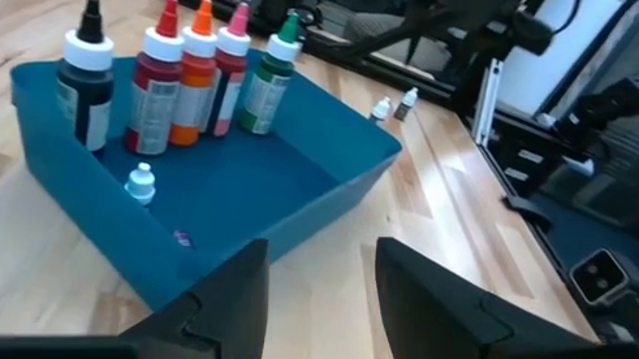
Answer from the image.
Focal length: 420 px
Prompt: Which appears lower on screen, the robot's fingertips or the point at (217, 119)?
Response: the robot's fingertips

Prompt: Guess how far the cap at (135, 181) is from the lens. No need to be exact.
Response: 257mm

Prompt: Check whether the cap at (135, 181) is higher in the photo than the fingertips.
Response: yes

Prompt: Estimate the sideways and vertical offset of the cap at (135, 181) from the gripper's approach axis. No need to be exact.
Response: left by 103mm and down by 29mm

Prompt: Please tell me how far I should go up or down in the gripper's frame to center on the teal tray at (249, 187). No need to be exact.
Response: down by 70mm

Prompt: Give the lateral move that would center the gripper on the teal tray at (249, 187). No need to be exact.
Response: left by 45mm

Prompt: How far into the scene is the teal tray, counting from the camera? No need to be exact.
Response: 363mm

